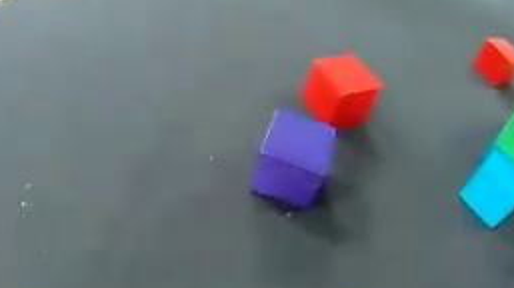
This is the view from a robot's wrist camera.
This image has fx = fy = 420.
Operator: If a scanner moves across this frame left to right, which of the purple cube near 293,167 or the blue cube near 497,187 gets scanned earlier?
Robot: The purple cube
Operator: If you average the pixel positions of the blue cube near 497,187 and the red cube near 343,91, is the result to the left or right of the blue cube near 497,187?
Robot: Left
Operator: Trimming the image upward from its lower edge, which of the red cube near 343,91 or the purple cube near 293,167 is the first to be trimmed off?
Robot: The purple cube
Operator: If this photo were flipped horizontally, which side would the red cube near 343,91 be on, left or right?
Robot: Left
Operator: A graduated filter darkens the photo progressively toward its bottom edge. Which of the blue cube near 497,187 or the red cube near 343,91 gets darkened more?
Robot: The blue cube
